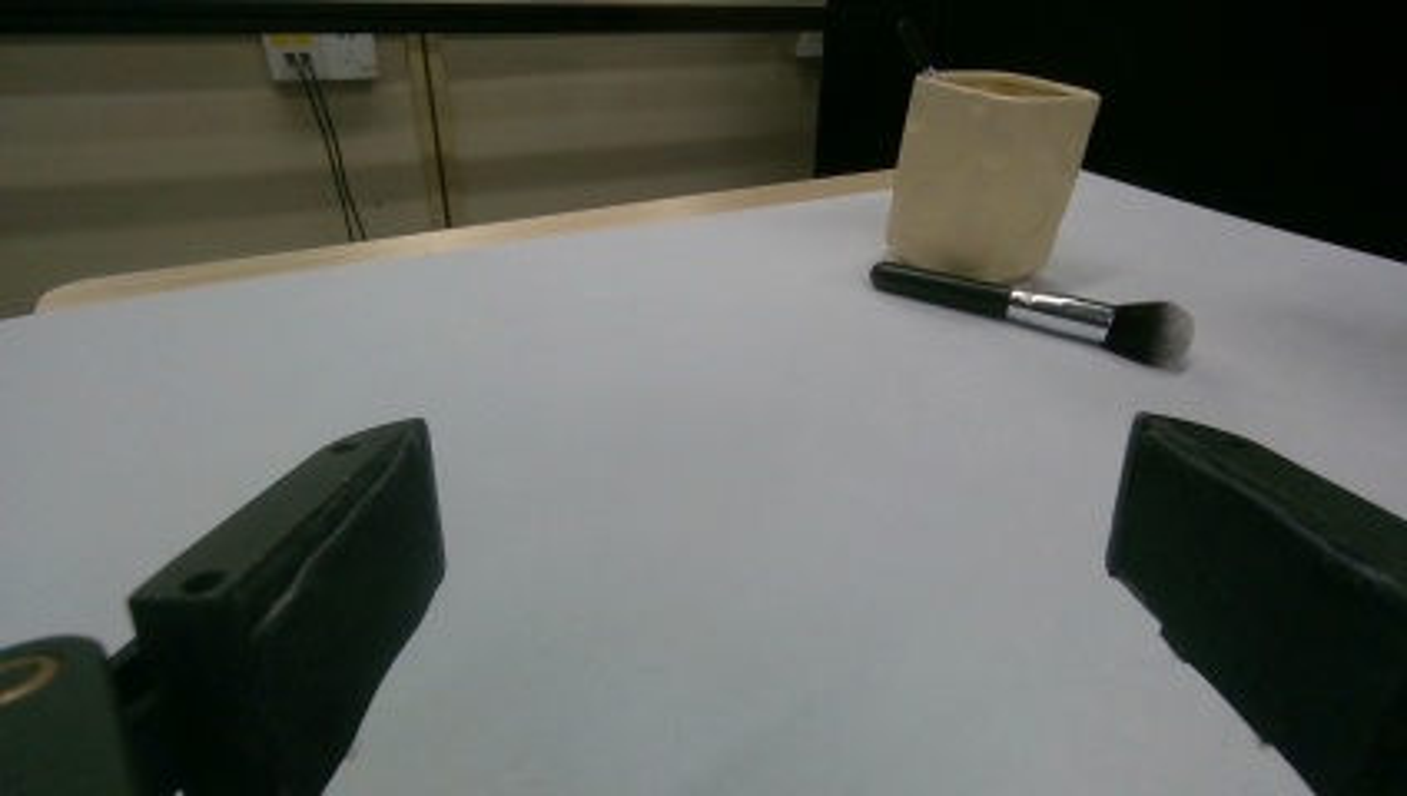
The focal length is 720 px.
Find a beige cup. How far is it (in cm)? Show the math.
Position in the image: (1000, 124)
Edges: (902, 157), (1071, 191)
Size in the image = √((1071 - 902)² + (191 - 157)²) = 172 px
Actual size ≈ 9.6 cm
Depth = focal length × actual size / size in the image = 720 × 9.6 / 172 = 40.2 cm
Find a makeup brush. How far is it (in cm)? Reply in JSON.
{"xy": [1139, 330], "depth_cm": 36.0}
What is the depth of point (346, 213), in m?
1.382
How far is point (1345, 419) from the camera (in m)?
0.329
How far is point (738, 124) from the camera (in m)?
1.767
